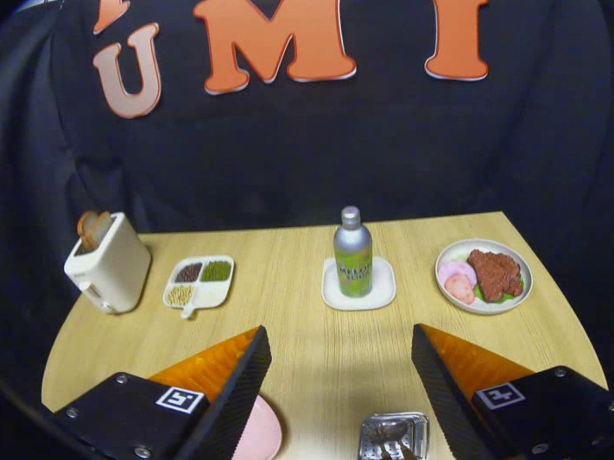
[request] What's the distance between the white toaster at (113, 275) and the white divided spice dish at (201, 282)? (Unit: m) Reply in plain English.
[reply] Somewhere around 0.203 m.
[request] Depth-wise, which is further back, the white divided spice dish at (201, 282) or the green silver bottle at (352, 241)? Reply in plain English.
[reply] Probably the white divided spice dish.
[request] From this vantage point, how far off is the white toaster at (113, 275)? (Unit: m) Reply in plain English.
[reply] The depth is 0.432 m.
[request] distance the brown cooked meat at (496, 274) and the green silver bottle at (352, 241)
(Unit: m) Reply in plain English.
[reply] Roughly 0.287 m.
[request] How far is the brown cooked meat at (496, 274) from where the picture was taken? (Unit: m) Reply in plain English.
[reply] Roughly 0.458 m.
